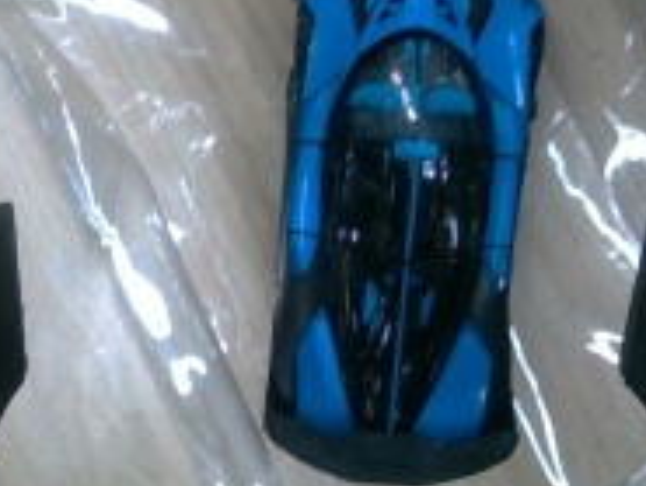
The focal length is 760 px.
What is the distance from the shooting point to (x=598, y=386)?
24.6cm

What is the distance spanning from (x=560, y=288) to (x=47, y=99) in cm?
16.6

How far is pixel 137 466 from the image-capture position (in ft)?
0.79

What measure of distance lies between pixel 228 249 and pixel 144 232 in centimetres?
2.6

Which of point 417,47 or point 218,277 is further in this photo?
point 218,277

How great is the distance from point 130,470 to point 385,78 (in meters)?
0.14

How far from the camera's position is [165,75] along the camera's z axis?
22.3cm

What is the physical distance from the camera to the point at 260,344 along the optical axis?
9.32 inches

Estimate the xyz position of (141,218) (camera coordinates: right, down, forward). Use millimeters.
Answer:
(-56, -8, 228)

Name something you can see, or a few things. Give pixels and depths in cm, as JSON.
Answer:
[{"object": "bag", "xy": [207, 110], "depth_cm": 22.5}, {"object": "car", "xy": [406, 197], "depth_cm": 20.1}]

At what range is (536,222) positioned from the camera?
0.24 metres

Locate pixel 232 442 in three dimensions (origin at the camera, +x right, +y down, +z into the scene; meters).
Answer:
(-0.029, 0.063, 0.241)

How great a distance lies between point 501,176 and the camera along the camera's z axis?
0.21 metres

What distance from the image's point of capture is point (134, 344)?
234mm

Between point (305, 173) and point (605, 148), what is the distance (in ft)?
0.31

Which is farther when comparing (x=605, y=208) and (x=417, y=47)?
(x=605, y=208)

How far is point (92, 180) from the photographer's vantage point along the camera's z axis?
22.6 cm
